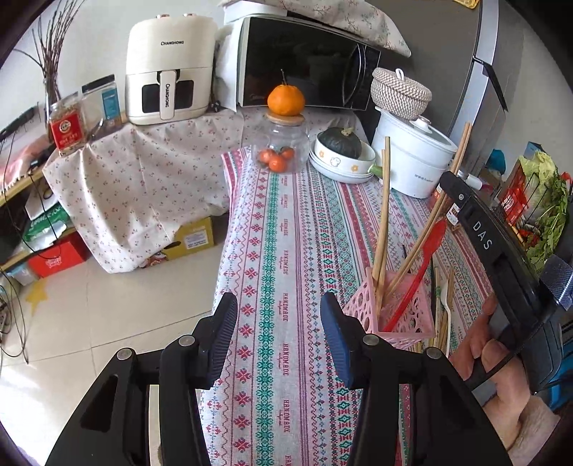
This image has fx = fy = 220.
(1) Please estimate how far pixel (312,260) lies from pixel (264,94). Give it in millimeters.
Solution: 423
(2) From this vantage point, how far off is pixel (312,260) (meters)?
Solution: 0.342
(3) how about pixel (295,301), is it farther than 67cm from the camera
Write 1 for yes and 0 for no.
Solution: 0
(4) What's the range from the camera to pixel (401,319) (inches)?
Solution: 9.0
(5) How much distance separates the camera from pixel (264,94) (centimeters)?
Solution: 45.9
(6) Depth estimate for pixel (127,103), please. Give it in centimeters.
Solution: 37.3
